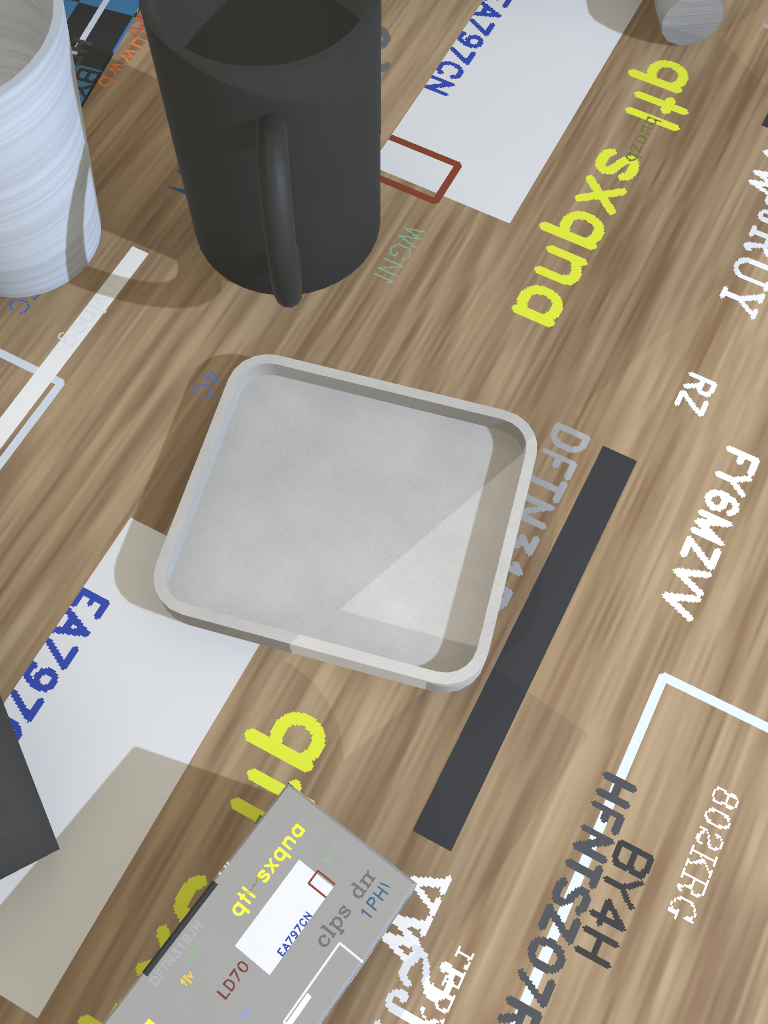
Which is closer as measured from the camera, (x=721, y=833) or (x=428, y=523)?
(x=721, y=833)

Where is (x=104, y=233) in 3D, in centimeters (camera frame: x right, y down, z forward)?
(-11.5, -11.5, 42.9)

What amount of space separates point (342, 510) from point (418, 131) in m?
0.184

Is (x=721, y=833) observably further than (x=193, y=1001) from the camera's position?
Yes

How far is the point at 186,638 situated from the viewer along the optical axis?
0.359 metres

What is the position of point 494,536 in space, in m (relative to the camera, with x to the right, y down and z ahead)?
(0.040, 0.009, 0.372)

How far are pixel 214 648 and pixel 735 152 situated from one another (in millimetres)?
305

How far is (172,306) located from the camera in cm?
41.4

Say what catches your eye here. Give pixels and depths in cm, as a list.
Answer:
- mug [271, 118]: 32.7 cm

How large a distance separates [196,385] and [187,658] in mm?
108

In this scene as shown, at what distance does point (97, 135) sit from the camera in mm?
450

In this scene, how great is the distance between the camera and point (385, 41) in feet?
1.554

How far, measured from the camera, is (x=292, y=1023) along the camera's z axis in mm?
277

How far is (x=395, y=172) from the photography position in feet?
1.453

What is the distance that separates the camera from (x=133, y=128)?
0.452 m

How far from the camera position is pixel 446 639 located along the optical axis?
1.169 ft

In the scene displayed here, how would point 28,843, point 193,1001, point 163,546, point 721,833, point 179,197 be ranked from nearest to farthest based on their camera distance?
point 193,1001, point 28,843, point 721,833, point 163,546, point 179,197

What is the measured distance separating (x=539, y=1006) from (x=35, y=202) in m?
0.313
